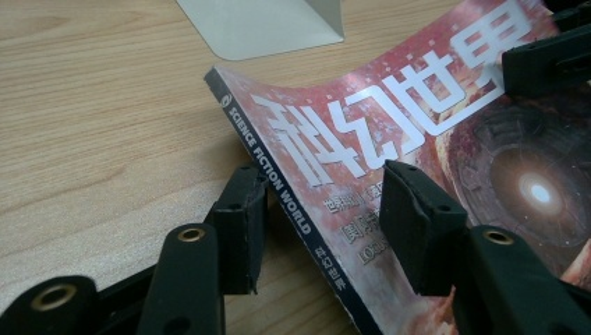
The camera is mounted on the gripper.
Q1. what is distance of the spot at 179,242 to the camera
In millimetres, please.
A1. 63

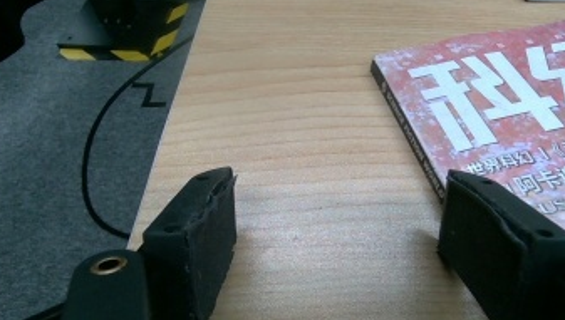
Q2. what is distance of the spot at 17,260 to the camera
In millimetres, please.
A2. 769

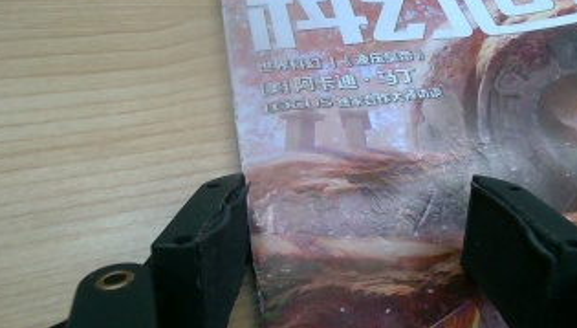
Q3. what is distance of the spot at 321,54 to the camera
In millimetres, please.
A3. 133

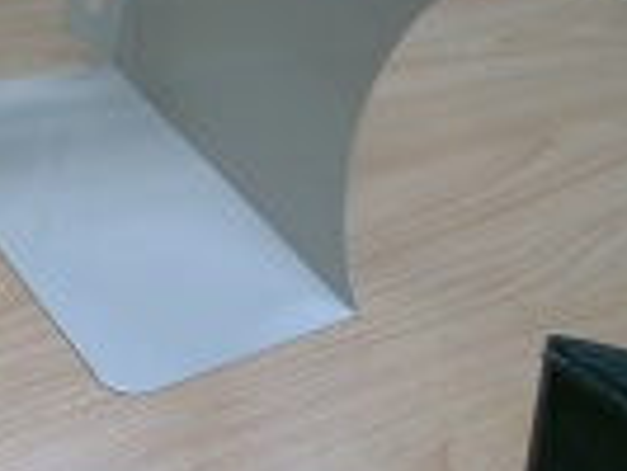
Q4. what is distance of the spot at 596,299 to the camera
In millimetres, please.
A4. 358

